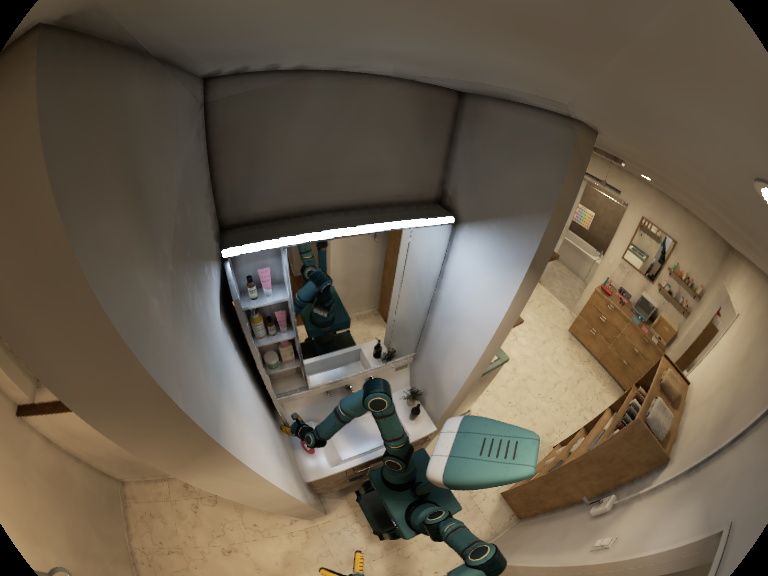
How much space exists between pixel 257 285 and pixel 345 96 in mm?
682

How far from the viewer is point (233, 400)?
0.423m

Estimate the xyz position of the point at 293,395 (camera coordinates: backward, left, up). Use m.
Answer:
(-1.213, 0.445, -0.528)

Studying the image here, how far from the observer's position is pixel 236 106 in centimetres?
52.0

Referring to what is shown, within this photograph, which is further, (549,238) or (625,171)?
(625,171)

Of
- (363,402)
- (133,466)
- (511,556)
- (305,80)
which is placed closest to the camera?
(305,80)

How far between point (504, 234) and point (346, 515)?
2134 mm

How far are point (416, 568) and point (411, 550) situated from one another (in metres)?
0.166

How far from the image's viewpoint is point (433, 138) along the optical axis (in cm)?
84.2

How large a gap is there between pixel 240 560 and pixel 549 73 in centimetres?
270.4

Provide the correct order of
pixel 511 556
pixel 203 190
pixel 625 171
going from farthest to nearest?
pixel 625 171, pixel 511 556, pixel 203 190

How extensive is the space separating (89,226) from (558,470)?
205.4cm

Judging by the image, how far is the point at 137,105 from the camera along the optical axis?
143 mm

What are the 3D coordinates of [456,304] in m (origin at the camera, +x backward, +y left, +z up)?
(-1.087, -0.298, -0.068)

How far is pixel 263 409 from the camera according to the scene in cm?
76.8

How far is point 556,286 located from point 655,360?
2.389 m

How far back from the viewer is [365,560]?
4.107 ft

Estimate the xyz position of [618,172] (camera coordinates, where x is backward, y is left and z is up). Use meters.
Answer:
(-2.444, -3.151, 1.552)

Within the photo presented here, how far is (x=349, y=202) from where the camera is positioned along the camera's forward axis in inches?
34.25

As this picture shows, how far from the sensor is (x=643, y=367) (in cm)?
221.1

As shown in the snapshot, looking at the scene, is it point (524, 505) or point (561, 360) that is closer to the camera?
point (524, 505)

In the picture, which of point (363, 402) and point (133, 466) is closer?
point (363, 402)

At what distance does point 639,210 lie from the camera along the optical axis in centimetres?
231.9
